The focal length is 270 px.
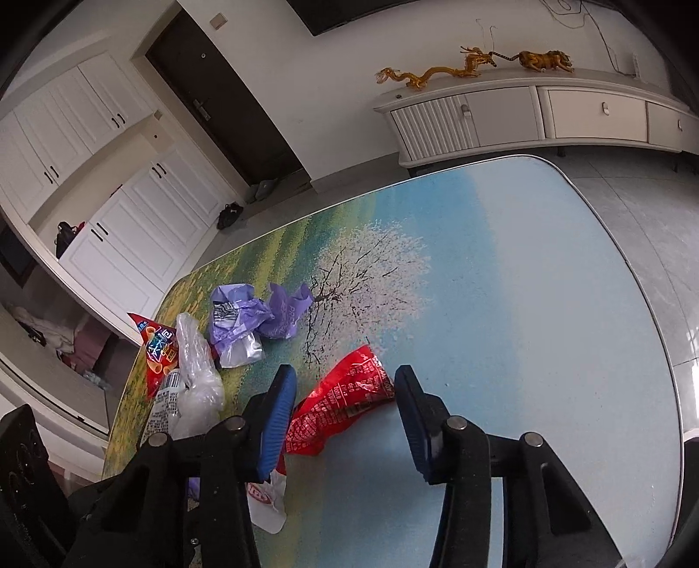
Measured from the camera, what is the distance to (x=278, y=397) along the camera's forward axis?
9.1cm

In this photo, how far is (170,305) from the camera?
1.232 ft

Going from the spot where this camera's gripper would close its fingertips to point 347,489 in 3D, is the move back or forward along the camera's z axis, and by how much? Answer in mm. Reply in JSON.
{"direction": "back", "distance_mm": 21}

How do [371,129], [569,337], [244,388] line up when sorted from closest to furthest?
[569,337] → [244,388] → [371,129]

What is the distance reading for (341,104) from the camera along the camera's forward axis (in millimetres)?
1023

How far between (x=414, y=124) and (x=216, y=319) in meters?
0.991

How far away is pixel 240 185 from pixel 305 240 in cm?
239.7

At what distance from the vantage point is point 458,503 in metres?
0.044

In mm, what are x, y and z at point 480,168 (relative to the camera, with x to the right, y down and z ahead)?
(122, -123, 197)

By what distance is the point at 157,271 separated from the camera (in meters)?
1.619

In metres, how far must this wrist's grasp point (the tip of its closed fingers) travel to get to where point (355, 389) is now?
0.019

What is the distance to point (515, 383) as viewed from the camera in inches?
3.95

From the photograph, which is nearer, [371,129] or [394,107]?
[394,107]

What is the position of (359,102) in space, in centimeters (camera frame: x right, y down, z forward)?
(6.6, -94.7, 99.4)

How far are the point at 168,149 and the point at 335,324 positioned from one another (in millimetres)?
2452

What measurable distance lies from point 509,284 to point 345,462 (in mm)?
128

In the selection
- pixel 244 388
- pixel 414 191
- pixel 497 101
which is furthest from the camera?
pixel 497 101

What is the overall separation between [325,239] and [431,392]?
0.170m

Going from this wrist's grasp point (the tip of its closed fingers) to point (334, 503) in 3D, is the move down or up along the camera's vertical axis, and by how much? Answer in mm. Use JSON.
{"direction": "down", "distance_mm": 61}

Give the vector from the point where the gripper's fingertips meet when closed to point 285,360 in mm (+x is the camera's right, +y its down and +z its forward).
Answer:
(-42, 2, 49)

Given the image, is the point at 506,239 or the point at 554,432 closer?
the point at 554,432

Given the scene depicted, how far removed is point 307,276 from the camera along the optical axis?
221 mm

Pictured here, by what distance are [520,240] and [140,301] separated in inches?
80.98

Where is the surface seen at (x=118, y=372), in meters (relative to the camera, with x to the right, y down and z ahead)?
(-2.032, 0.604, 1.712)

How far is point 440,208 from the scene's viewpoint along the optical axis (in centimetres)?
19.3

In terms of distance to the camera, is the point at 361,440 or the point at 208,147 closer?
the point at 361,440

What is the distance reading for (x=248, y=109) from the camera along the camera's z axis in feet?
5.221
